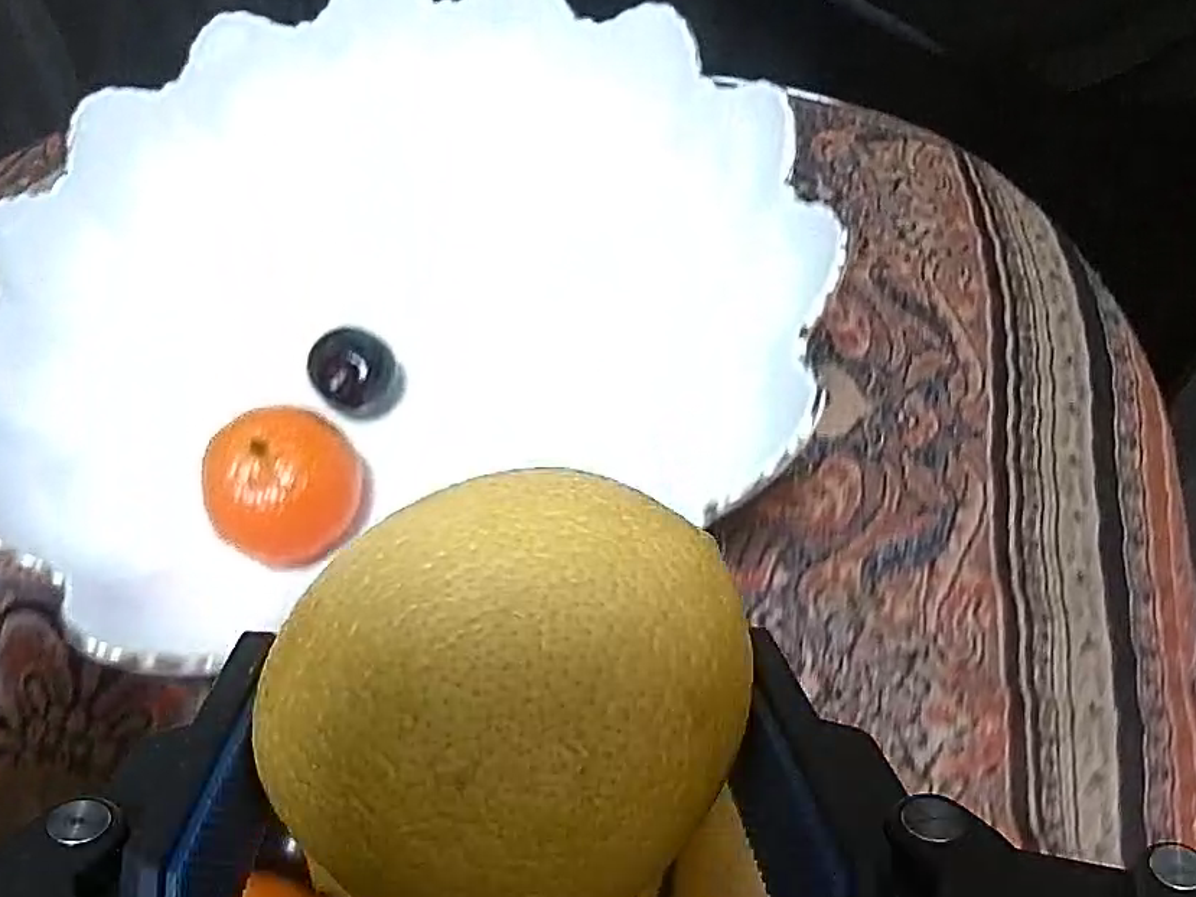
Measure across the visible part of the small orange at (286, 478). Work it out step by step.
Physical size ≈ 4.6 cm
Edges: (223, 542), (336, 430)
Size in the image = sqrt((336 - 223)^2 + (542 - 430)^2) = 159 px
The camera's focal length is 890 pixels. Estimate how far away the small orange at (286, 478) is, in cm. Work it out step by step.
Distance = focal length * physical size / size in the image = 890 * 4.6 / 159 = 25.7 cm
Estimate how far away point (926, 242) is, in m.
0.312
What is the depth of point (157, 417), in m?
0.291
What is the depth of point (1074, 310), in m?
0.288
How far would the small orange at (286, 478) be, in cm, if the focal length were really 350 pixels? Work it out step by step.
Distance = focal length * physical size / size in the image = 350 * 4.6 / 159 = 10.1 cm
